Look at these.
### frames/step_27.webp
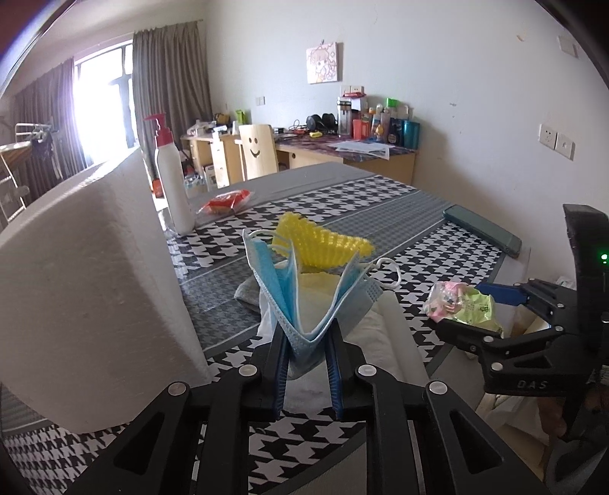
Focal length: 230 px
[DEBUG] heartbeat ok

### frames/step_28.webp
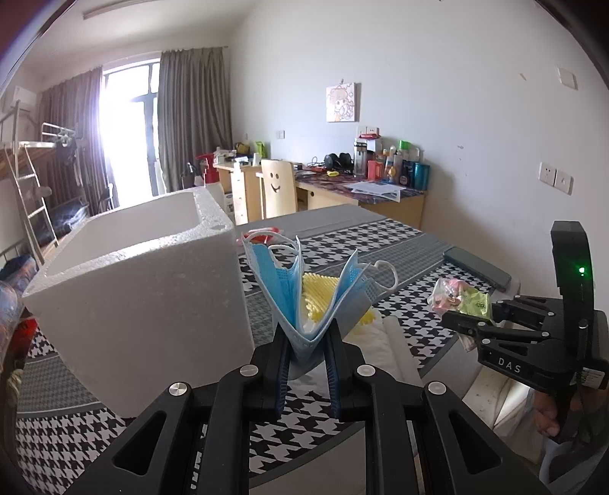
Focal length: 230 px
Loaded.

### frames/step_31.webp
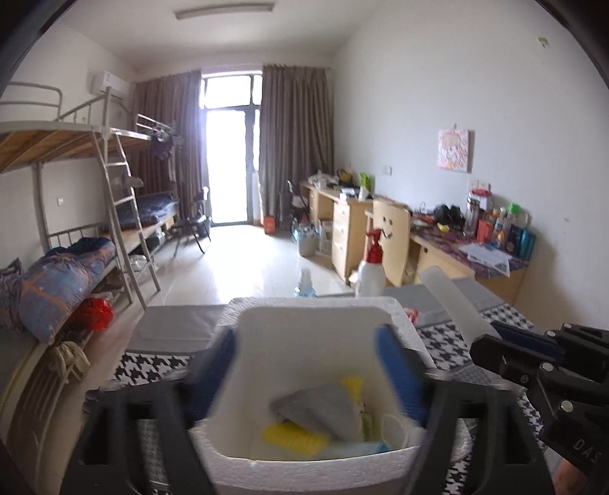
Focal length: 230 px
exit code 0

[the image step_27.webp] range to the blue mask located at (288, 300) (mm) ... 114
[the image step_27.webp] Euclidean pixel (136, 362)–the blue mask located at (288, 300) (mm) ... 96
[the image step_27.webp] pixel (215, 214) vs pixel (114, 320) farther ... pixel (215, 214)
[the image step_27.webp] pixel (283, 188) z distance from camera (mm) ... 478
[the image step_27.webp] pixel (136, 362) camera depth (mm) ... 98
